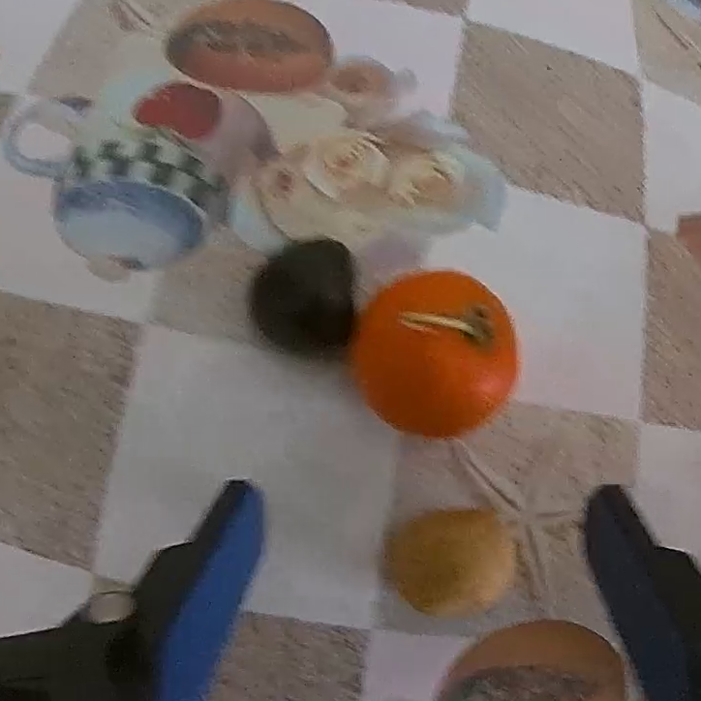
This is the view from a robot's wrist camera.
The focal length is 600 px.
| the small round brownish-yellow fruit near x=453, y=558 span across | 2.7 centimeters. |
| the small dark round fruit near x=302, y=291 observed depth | 12.6 centimeters. |
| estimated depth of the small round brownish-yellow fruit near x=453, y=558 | 11.5 centimeters. |
